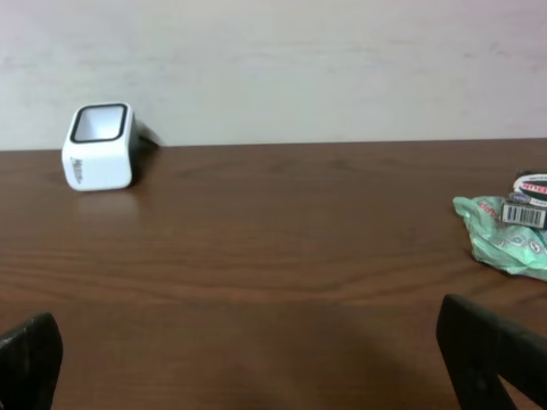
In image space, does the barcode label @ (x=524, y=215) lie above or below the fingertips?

above

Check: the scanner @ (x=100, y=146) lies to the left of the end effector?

yes

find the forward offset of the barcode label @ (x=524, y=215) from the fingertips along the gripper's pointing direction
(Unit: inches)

roughly 8.9 in

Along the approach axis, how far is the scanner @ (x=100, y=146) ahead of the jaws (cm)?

roughly 37.5 cm

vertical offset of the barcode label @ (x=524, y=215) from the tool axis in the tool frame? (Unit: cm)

down by 7.6 cm

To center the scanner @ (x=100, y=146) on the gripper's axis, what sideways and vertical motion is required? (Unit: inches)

left by 6.9 in and down by 2.2 in

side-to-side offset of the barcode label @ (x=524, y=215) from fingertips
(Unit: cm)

right by 25.6 cm

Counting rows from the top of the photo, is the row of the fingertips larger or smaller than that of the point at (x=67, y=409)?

smaller

